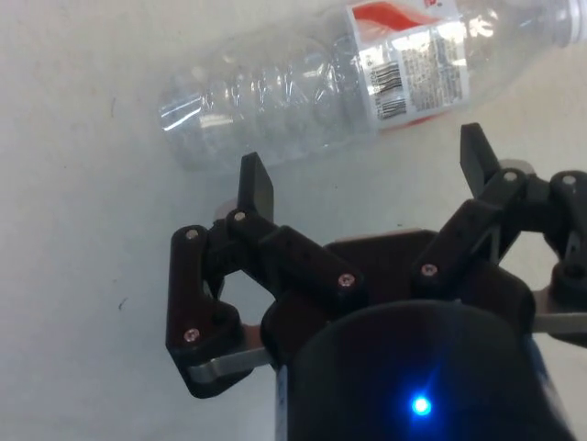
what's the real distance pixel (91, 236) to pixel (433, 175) Approximately 242 mm.
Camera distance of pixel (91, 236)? Somewhere near 398 mm.
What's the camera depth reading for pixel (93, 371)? Looks like 497 mm.
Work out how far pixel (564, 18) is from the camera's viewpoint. It's roughly 268 mm from the lens.
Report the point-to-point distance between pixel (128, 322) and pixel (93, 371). Roughly 76 mm.
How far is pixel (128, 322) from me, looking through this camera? 458 mm or so.
